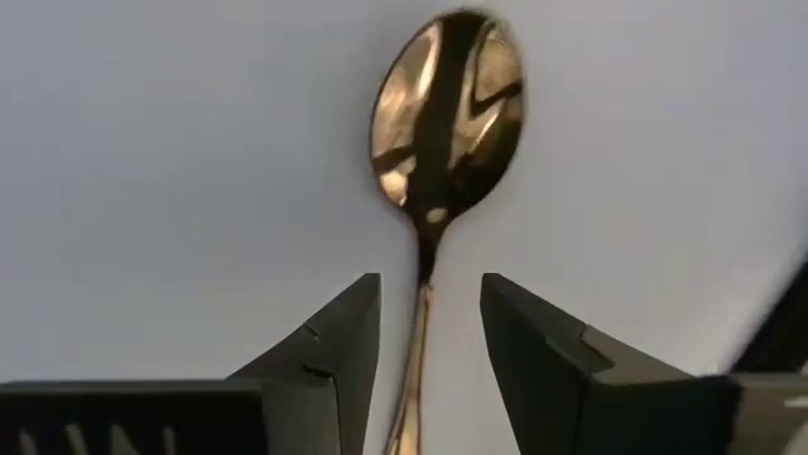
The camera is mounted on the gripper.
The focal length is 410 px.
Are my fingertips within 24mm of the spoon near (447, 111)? No
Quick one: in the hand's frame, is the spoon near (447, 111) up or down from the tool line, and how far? 47mm up
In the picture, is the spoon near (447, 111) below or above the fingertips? Above
